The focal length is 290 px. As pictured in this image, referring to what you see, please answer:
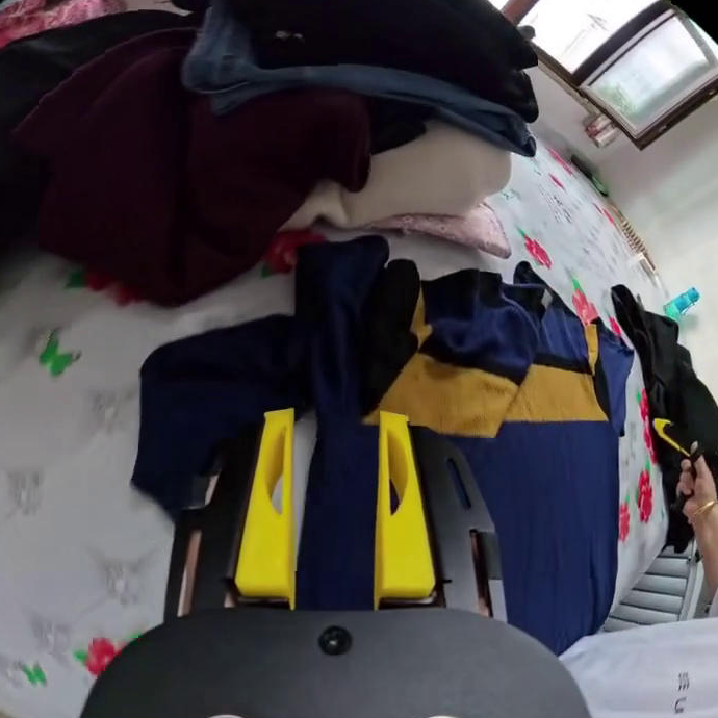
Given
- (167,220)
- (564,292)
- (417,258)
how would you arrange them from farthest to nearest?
(564,292)
(417,258)
(167,220)

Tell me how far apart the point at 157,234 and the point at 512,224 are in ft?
2.367

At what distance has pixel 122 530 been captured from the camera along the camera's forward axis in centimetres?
19.4

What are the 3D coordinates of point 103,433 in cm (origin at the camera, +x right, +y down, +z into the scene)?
(-26.2, 6.4, 22.3)

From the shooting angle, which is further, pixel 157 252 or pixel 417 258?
pixel 417 258

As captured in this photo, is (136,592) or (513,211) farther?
(513,211)

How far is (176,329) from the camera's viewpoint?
0.956 feet

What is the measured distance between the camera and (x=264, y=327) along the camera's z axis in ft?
1.033

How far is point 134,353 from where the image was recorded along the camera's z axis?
265 millimetres

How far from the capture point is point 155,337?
280mm

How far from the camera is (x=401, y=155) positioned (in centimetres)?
34.1

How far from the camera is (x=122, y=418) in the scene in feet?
0.774

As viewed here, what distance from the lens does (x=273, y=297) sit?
0.345 m

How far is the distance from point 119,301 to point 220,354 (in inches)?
6.26

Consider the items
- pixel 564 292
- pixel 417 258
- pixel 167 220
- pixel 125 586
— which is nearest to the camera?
pixel 125 586

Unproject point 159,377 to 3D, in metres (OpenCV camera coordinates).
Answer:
(-0.201, 0.011, 0.257)

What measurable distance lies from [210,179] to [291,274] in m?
0.152

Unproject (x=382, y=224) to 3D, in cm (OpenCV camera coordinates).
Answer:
(3.6, -20.5, 42.9)

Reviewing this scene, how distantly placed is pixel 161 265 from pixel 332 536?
1.109 feet

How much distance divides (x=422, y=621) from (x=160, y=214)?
380 millimetres

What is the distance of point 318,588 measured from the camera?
22.3 cm

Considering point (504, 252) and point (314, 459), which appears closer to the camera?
point (314, 459)

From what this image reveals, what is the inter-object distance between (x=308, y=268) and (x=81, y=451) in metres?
0.325
